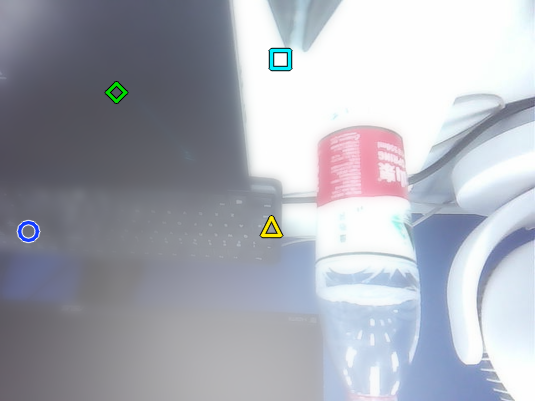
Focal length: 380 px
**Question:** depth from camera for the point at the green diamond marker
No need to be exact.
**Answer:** Roughly 0.26 m.

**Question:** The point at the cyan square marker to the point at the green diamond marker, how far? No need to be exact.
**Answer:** ~0.11 m

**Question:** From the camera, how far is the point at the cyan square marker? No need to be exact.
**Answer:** Looks like 0.25 m.

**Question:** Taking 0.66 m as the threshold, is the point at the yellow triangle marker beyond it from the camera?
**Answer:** no

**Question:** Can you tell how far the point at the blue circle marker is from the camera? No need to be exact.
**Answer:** About 0.51 m.

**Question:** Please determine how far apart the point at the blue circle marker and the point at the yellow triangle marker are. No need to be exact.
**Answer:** They're about 0.32 m apart.

